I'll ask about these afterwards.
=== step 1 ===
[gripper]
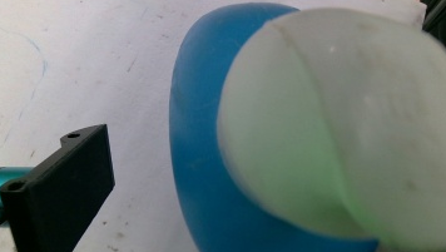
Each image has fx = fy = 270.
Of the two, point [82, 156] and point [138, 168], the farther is point [138, 168].
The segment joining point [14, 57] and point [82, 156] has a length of 0.212m.
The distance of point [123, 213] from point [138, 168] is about 0.036m.
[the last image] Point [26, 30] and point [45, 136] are 0.099m apart.
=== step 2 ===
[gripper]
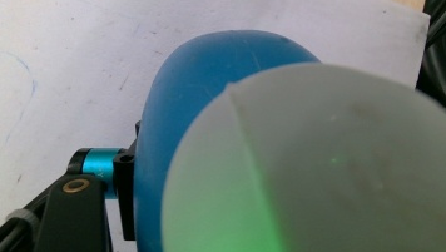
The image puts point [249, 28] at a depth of 0.249m.
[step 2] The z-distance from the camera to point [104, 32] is 0.238m.
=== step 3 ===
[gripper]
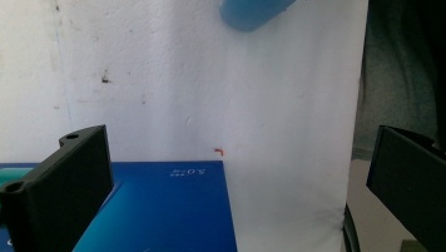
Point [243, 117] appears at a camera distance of 0.283m.
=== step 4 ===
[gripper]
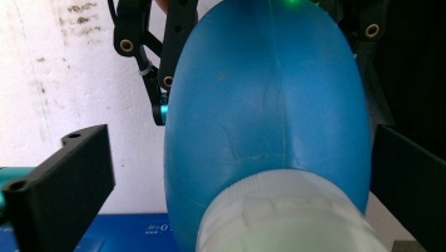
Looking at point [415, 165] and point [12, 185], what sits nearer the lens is point [12, 185].
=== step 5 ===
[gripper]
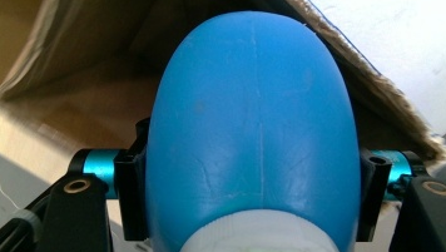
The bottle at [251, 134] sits 0.068m from the camera.
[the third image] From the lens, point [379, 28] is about 0.365m away.
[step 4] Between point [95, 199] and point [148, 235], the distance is 0.227m.
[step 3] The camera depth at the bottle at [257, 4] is 0.144m.
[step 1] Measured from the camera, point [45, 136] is 0.215m away.
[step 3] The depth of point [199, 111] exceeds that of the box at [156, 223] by 0.101m.
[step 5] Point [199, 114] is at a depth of 0.071m.
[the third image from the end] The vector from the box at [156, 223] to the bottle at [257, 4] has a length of 0.147m.
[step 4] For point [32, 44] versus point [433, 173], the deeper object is point [32, 44].
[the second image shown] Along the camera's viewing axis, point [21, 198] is 0.197m out.
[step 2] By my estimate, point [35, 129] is 0.211m from the camera.
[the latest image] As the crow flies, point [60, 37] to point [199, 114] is 0.069m.
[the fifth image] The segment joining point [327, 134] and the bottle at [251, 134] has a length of 0.020m.
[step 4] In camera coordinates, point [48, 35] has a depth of 0.265m.
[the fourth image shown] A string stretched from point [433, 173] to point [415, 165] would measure 0.006m.
